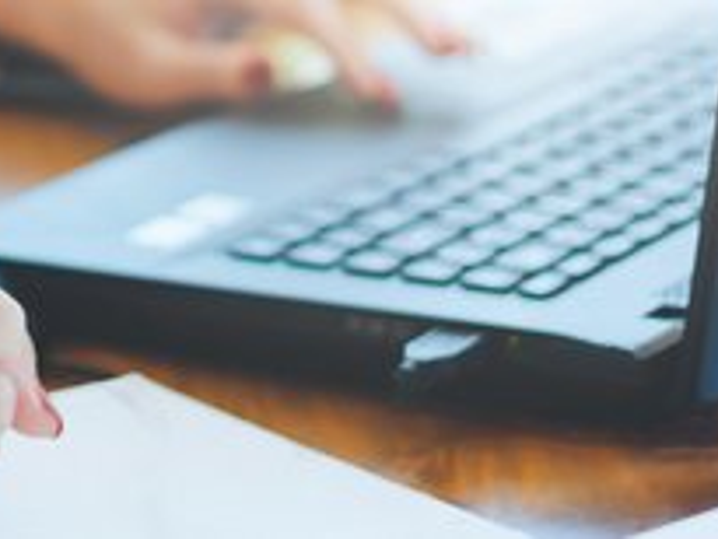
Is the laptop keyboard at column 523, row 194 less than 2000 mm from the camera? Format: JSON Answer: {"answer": true}
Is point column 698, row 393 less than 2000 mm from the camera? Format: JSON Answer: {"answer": true}
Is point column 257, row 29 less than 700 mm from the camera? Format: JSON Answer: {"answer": false}
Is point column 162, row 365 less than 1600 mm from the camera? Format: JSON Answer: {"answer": true}
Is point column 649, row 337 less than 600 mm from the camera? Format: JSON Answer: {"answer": false}
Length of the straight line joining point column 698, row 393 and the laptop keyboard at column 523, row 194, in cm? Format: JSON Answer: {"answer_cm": 13.4}
